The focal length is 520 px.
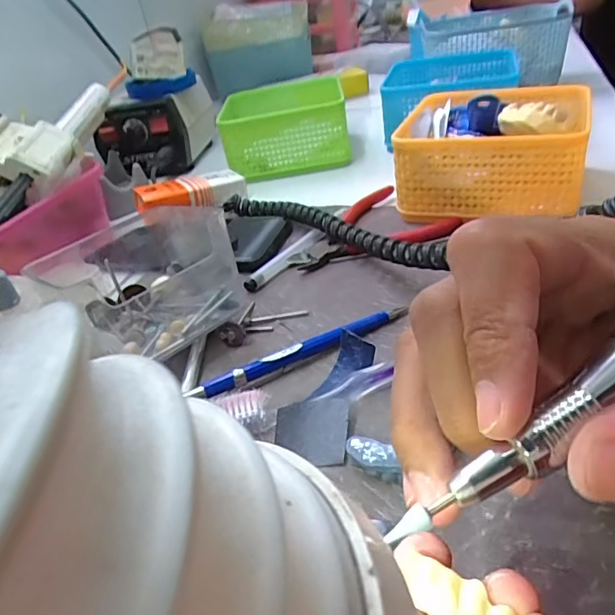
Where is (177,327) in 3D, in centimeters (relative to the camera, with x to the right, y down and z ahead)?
(-7.4, 1.1, 29.6)

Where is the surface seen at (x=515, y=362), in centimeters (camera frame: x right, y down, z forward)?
(4.5, 1.2, 11.2)

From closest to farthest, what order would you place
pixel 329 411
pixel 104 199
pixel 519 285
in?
pixel 519 285, pixel 329 411, pixel 104 199

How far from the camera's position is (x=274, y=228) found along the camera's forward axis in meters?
0.43

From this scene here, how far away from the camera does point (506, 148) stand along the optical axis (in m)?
0.34

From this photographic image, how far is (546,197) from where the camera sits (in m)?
0.35

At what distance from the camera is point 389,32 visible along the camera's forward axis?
1.19m

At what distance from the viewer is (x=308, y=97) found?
1.991 feet

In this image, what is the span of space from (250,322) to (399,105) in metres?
0.31

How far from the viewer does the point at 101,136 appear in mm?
555

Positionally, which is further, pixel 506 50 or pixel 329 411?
pixel 506 50

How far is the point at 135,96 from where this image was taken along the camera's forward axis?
1.839 ft

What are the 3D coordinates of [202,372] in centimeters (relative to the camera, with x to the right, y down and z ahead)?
(-6.0, 3.7, 29.8)

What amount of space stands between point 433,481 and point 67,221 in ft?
1.37

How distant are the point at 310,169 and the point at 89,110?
0.21 metres

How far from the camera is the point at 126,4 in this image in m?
0.69

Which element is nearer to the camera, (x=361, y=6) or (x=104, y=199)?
(x=104, y=199)

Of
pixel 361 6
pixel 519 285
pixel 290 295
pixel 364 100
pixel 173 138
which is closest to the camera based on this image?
pixel 519 285

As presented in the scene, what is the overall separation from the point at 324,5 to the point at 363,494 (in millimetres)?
1021

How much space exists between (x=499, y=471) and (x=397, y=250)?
215 millimetres

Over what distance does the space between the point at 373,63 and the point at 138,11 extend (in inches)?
15.00

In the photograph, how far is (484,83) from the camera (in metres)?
0.65

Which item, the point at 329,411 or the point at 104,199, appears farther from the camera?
the point at 104,199
